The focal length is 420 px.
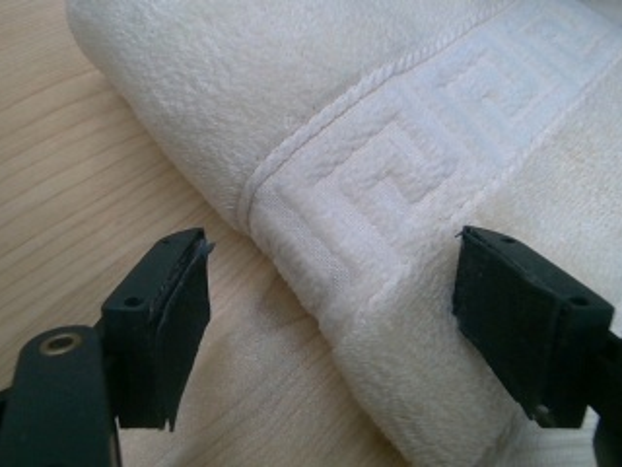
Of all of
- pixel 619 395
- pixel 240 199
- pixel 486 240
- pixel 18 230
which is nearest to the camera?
pixel 619 395

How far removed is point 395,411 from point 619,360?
51 millimetres

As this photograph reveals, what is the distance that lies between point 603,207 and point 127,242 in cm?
14.6

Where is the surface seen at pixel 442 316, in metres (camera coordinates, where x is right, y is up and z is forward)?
(0.028, -0.018, 0.092)

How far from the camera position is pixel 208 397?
0.116m

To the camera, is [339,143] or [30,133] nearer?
[339,143]

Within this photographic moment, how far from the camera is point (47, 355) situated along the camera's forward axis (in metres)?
0.059

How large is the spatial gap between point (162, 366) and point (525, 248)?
71 mm

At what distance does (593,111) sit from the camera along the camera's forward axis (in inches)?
5.41

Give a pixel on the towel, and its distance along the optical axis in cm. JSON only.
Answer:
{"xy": [420, 146], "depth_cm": 11.7}

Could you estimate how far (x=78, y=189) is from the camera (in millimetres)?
143

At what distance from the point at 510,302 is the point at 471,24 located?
104 mm

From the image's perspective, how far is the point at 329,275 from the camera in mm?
105

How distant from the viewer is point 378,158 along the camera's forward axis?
113mm

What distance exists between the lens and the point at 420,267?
9.7cm

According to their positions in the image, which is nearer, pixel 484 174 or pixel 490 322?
pixel 490 322

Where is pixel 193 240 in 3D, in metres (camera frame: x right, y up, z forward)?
(-0.026, -0.001, 0.091)

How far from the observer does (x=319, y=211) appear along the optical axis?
10.7cm
